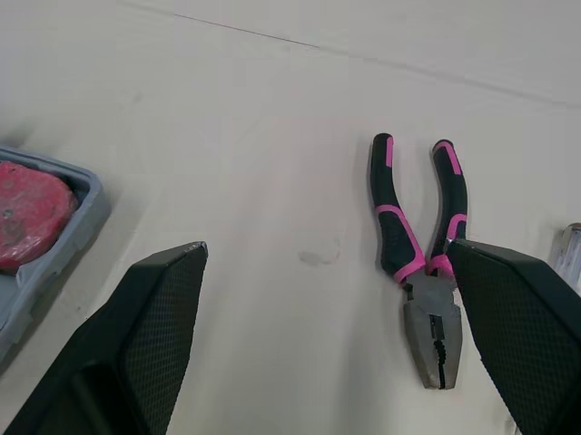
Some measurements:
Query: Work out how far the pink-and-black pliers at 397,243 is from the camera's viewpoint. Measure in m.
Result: Approx. 0.190 meters
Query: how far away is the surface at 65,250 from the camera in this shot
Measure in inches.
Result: Approx. 6.9 inches
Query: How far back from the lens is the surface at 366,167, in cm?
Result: Approx. 23.3 centimeters
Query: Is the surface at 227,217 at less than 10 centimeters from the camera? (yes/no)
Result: No
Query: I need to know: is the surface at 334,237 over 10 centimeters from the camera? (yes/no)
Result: Yes
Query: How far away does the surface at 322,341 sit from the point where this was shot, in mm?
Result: Approx. 177 millimeters
